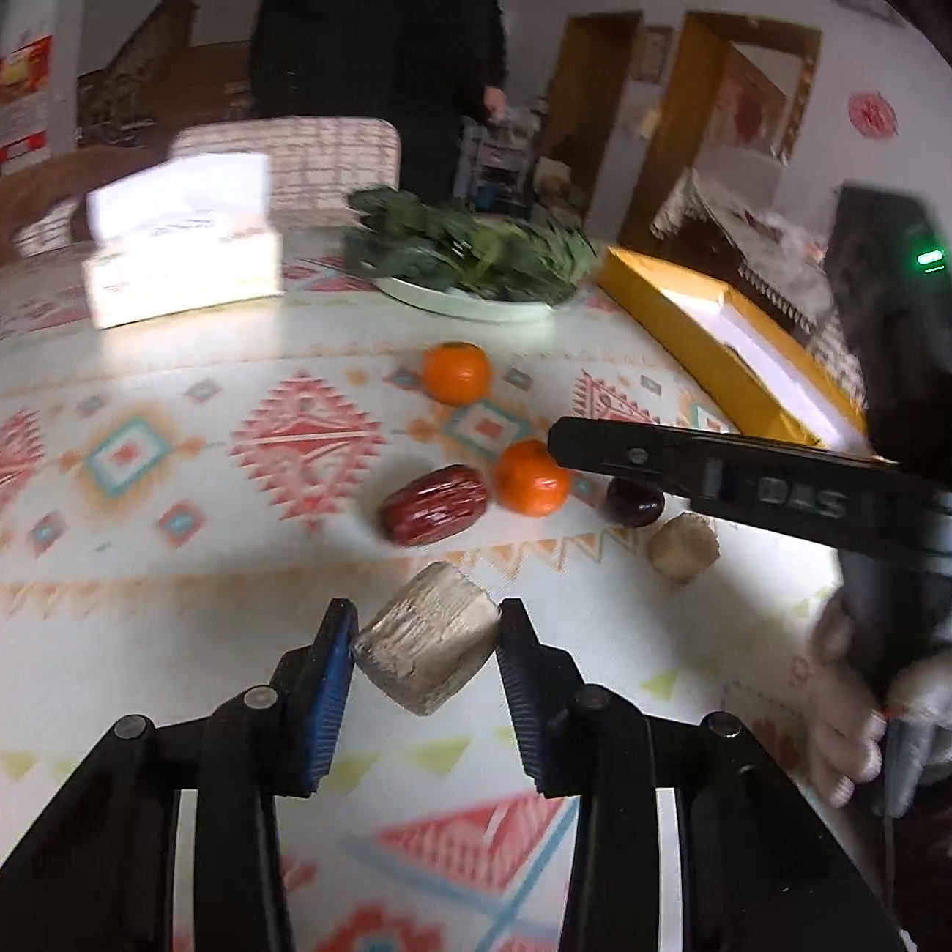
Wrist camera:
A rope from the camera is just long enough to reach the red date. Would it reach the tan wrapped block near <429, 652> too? yes
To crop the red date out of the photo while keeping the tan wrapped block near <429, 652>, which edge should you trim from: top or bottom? top
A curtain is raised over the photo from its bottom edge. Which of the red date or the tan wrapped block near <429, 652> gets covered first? the tan wrapped block
